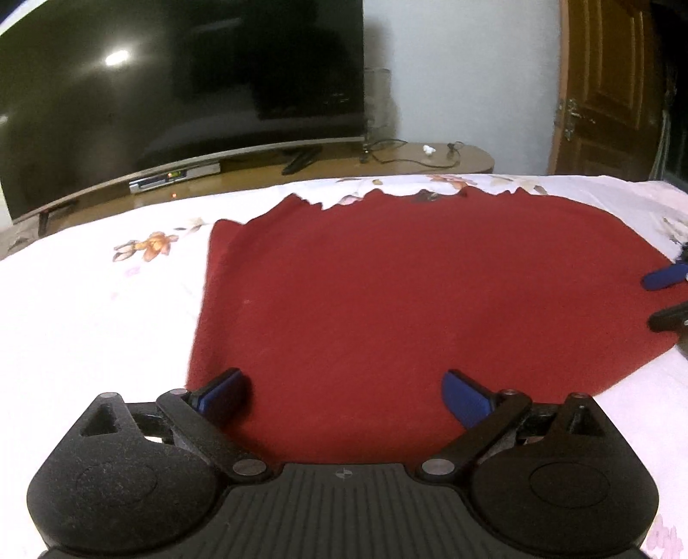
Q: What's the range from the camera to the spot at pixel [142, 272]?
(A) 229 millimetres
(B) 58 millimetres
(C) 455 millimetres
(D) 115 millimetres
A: A
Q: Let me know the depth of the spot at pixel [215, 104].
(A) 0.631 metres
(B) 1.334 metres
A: A
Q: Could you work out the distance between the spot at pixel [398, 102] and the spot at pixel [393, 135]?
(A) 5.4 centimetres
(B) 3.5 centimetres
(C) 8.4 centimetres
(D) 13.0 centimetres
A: D
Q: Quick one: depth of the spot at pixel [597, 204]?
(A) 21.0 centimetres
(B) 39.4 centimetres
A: B
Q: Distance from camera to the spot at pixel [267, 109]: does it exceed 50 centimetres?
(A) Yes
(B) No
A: A
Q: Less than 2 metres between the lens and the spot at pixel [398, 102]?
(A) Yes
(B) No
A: A
